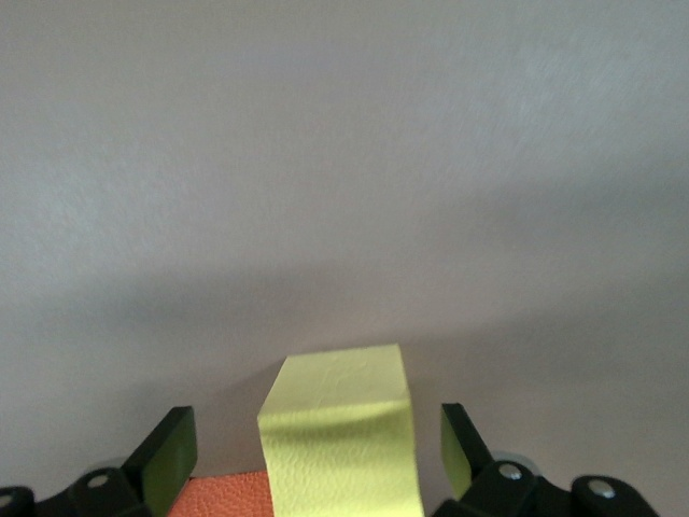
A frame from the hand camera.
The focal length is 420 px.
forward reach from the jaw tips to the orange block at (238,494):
1.9 inches
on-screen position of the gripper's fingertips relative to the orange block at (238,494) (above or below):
above
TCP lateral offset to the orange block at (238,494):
1.8 inches to the left
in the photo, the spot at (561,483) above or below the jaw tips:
below
